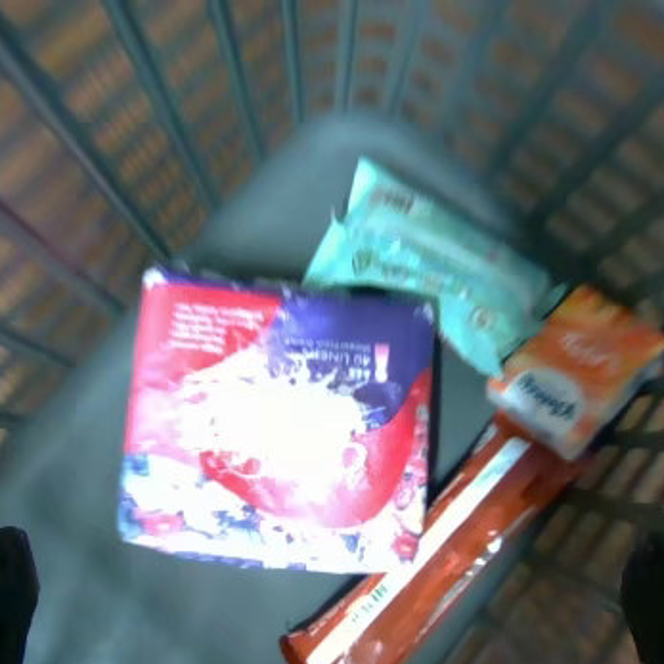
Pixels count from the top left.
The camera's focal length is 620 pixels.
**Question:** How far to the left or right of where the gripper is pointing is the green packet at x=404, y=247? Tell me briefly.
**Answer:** 0.038 m to the right.

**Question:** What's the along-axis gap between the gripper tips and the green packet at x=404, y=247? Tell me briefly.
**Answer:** Around 0.223 m to go.

